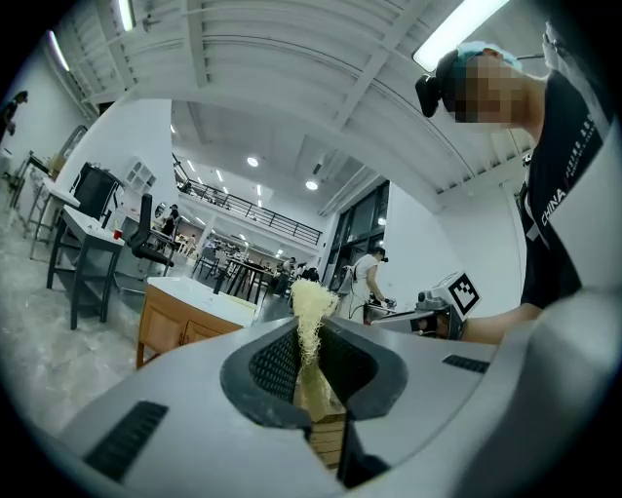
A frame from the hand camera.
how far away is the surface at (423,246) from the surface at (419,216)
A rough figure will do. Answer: About 0.6 m
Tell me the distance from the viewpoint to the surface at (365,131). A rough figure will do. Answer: About 1.5 m
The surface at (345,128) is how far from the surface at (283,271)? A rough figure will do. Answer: About 5.2 m
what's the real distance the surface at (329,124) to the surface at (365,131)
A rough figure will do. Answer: About 0.5 m
